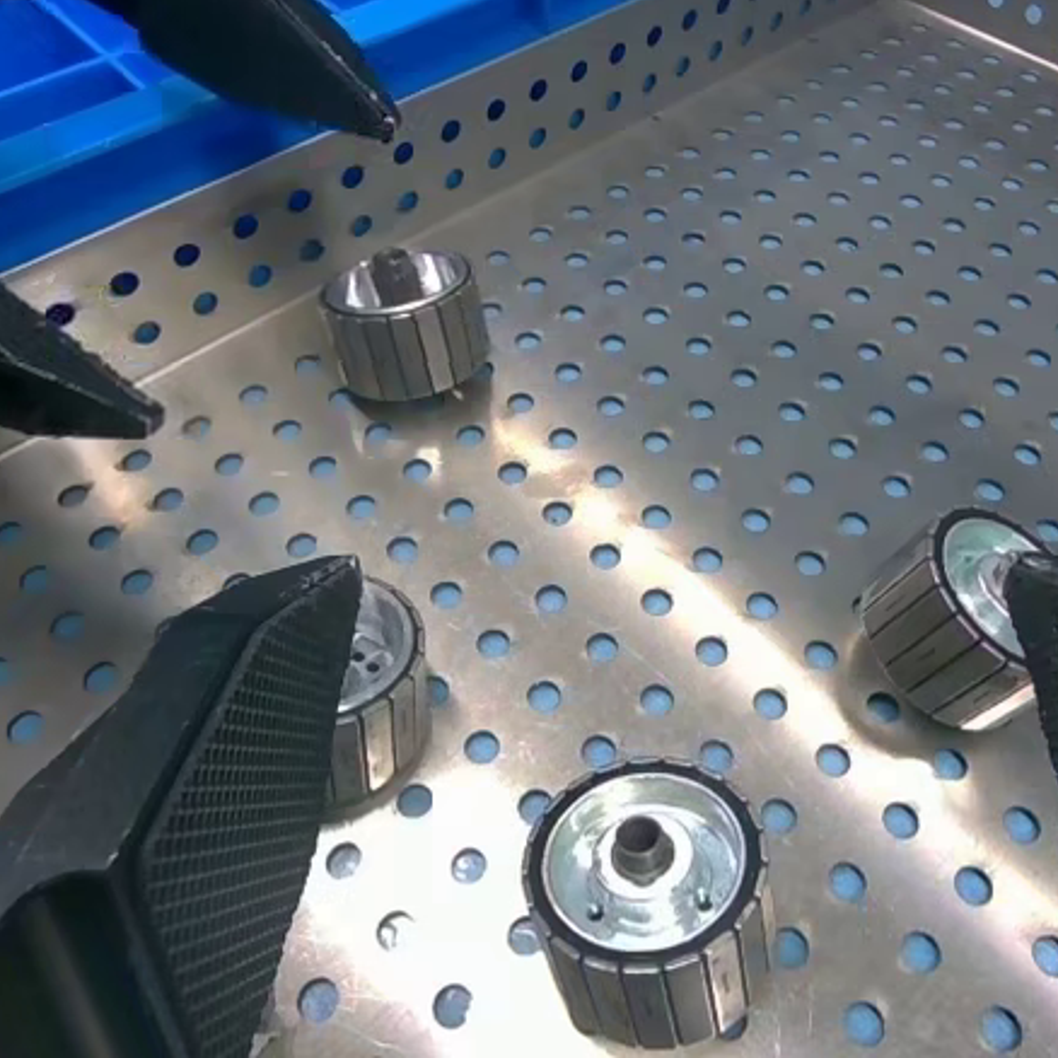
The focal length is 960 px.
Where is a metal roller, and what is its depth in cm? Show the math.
Location: (643, 863)
Edges: (539, 932), (767, 875)
Size in pixels = √((767 - 539)² + (932 - 875)²) = 235 px
Real size ≈ 3.4 cm
Distance from the camera = focal length · real size / size in pixels = 960 · 3.4 / 235 = 13.9 cm
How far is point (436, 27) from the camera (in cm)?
25.0
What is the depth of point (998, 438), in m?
0.242
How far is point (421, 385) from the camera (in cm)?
23.1
